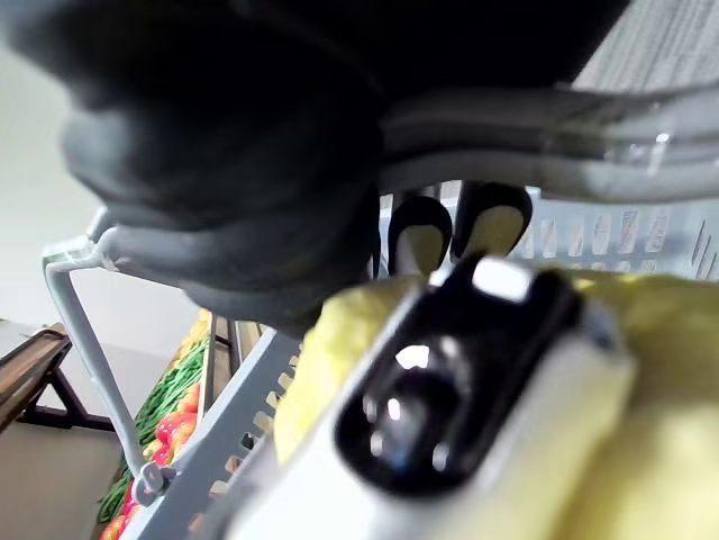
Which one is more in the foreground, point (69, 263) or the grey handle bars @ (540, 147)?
the grey handle bars @ (540, 147)
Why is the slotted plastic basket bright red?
The slotted plastic basket is actually grey, not bright red.
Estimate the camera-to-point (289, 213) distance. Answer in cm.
about 6.2cm
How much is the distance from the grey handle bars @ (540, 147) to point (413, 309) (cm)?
about 3.9cm
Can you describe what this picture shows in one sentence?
A close-up, tilted view shows a blurry black and white device and a dark, rounded object in front of a grey plastic basket holding something yellow, with colorful produce visible in the background.
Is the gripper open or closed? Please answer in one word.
Unclear
